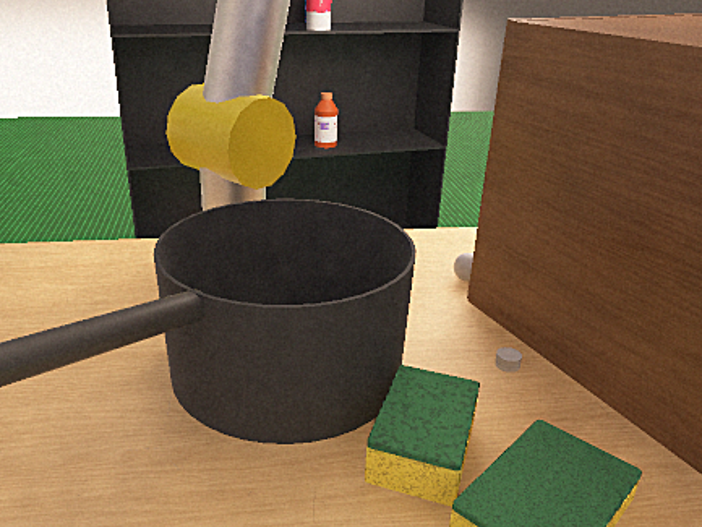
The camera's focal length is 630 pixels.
Query: What's the extra depth of point (566,49) beyond point (122,321)? Answer in cm.
Result: 13.3
Query: Work out how far the pot at (240,344) is from point (240,435). Answer in cm.
Result: 8.0
Query: Find the distance between the pot at (240,344) and the camera. Answer in cm.
Result: 41.4
Query: Camera distance of the sponge at (422,435)? Answer in cm.
Result: 41.2
Query: Estimate the real-world distance between point (282,21) and point (433,265). Answer in cm.
Result: 30.8
Query: Is point (240,435) in excess of 24 cm from the lens? Write 1 for yes and 0 for no.
Result: 1
Query: If you measured straight from the sponge at (422,435) to point (122,321) with a ruler, what would you get? Answer in cm.
Result: 20.2
